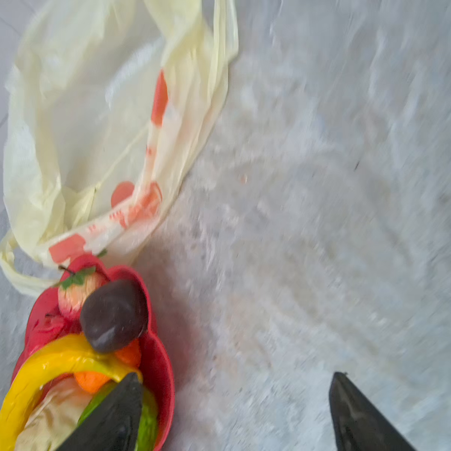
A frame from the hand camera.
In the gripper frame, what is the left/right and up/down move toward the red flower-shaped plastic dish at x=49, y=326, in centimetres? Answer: Shift 19.7 cm left and 10.8 cm down.
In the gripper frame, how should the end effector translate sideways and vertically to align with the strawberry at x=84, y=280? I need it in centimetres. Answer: It's 15.7 cm left and 6.5 cm down.
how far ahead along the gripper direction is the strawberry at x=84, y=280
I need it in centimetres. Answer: The strawberry at x=84, y=280 is 15.2 cm ahead.
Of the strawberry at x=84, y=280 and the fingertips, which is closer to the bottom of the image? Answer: The fingertips are nearer the bottom of the image than the strawberry at x=84, y=280.
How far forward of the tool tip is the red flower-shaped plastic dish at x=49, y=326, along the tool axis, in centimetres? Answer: Around 13.6 cm forward.
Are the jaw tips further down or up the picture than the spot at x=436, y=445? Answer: In the picture, the jaw tips appear further up.
